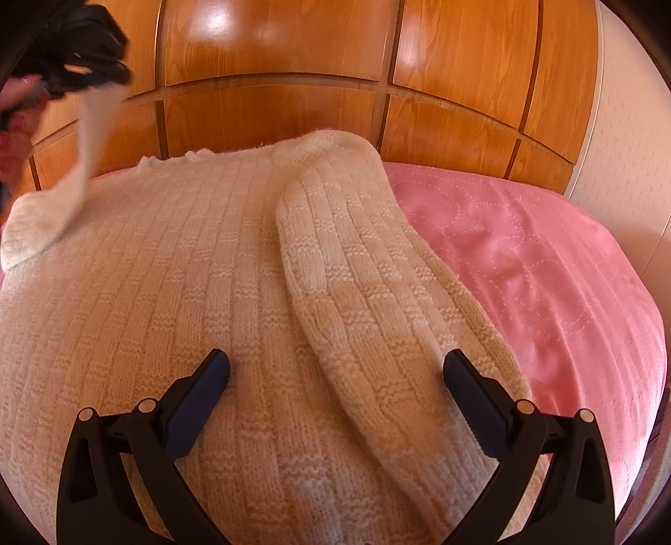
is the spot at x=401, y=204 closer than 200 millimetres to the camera no
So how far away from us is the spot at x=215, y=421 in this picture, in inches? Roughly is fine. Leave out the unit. 3
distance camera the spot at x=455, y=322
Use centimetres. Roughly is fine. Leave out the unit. 13
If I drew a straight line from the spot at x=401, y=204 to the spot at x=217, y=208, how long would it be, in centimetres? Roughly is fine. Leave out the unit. 19
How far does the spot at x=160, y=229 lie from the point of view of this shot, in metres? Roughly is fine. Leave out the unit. 0.18
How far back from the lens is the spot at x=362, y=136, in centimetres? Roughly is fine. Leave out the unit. 46
